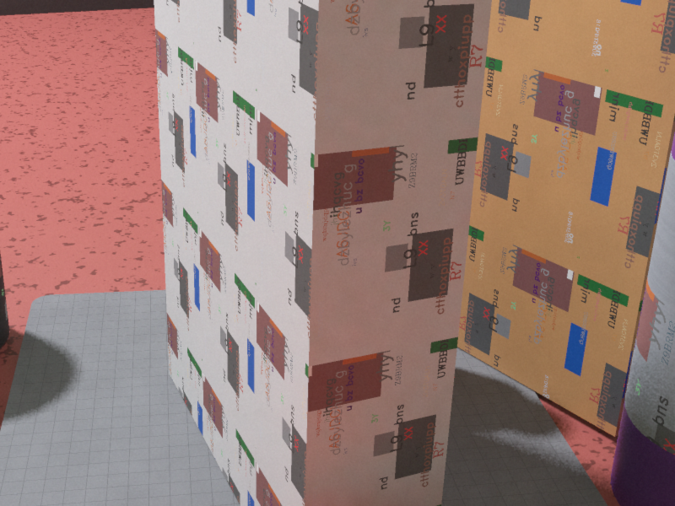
How far back from the lens is the spot at (672, 348)?
(a) 22.3 cm (b) 8.1 cm (c) 13.5 cm (d) 36.8 cm
=> (d)
How far back from the lens is the spot at (566, 368)?
(a) 68.4 cm (b) 46.5 cm
=> (b)
How far back from the lens is the spot at (72, 77)?
(a) 9.9 cm (b) 46.6 cm (c) 101.3 cm (d) 21.5 cm
=> (c)
